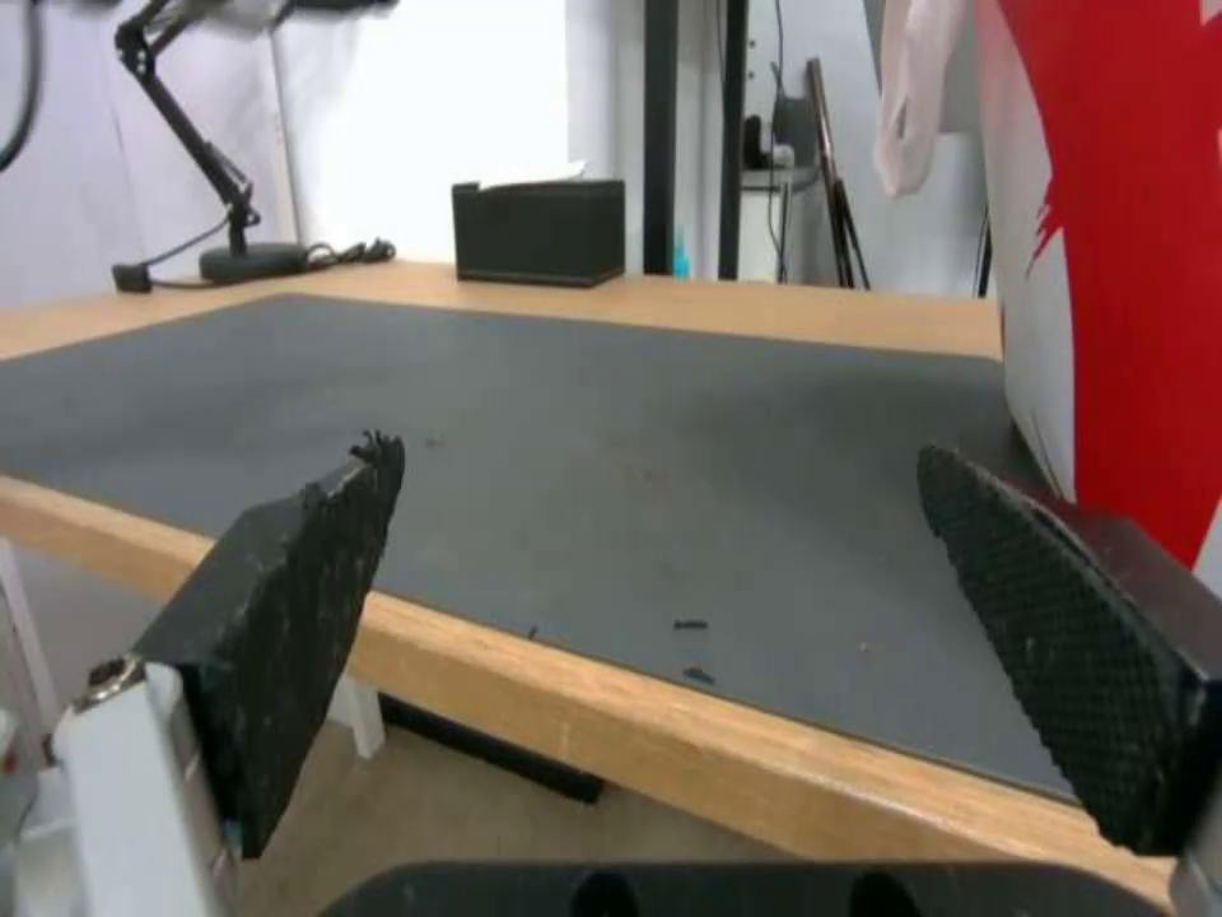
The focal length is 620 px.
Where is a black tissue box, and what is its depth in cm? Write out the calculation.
Location: (541, 231)
Edge pixels: (455, 233), (624, 233)
Size in pixels = 624 - 455 = 169 px
True size ≈ 22.6 cm
Depth = focal length · true size / size in pixels = 620 · 22.6 / 169 = 82.9 cm
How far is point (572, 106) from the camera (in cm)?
88.5
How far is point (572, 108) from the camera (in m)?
0.886
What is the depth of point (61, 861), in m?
0.064
